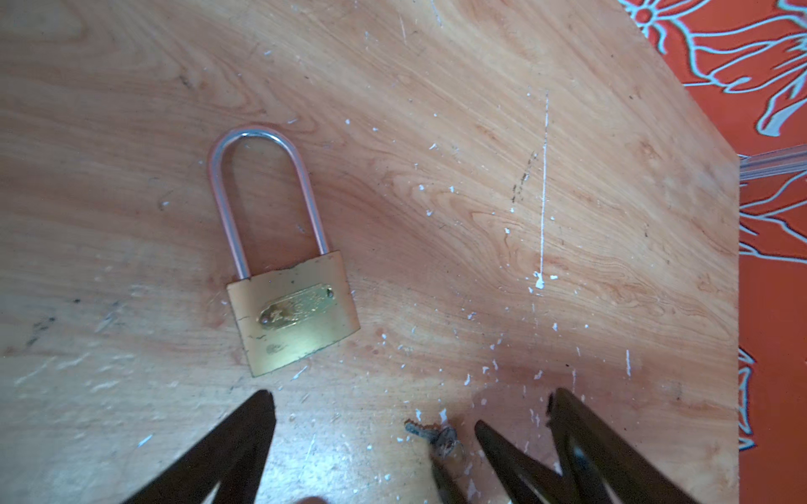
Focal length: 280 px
Which of right or left would make the claim 'the brass padlock isn't on the gripper's ___' the truth, judging by the camera view?
Options: right | left
right
Relative to the long silver steel shackle, is a rightward gripper move in the camera view a move away from or toward it?
Options: away from | toward
away from
Is the long silver steel shackle's pixel x-coordinate less than half the image width?
Options: yes | no
yes
Should a hand pushing the brass padlock toward the gripper rest on its right side, camera's view?
Options: no | yes
no
